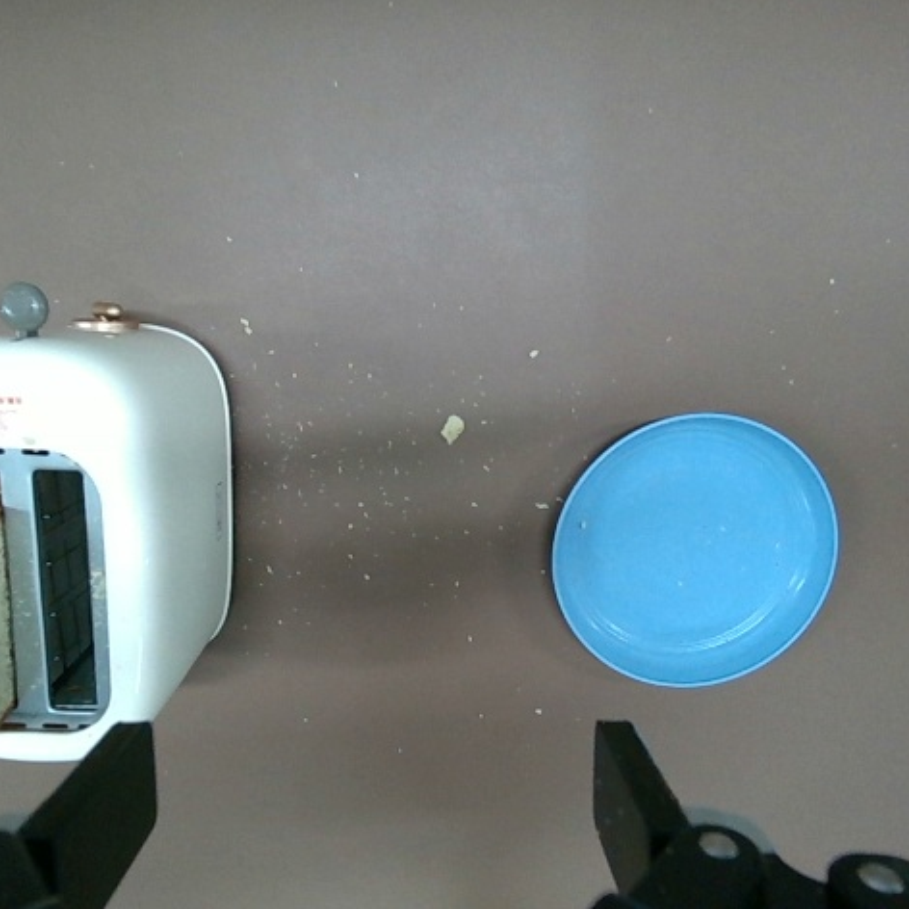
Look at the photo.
### hmm, the white toaster at column 158, row 486... left of my hand or right?
left

### After a 0.4 metres push forward along its pointing axis, is the end effector still shy of the white toaster at column 158, row 486?
no

### how far ahead of the gripper tips is the blue plate at column 694, row 549 along its axis
Answer in m. Just the number.
0.366

### Looking down from my wrist, is the blue plate at column 694, row 549 off to my left?
no

### vertical offset, wrist-cam image, gripper line to the white toaster at column 158, row 486
Answer in m. Just the number. Count up as positive.
0.027

